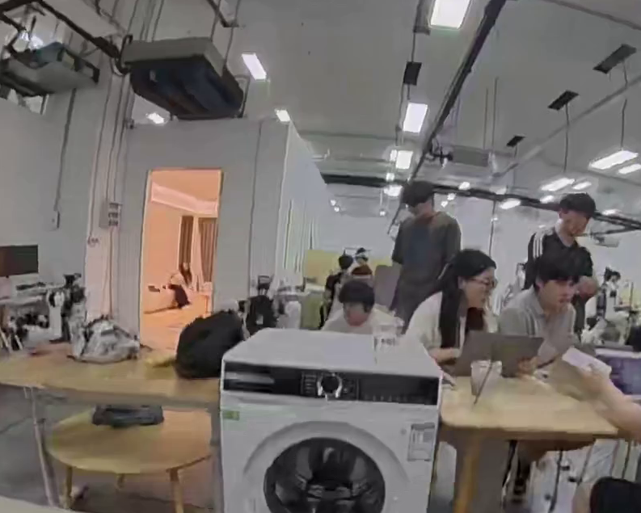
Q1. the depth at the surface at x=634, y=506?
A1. 33.5 in

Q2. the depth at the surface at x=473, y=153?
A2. 317.6 in

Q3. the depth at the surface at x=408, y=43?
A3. 284.5 in

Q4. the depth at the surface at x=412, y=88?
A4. 318.0 in

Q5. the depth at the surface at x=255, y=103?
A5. 330.8 in

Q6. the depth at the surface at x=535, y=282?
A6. 77.6 in

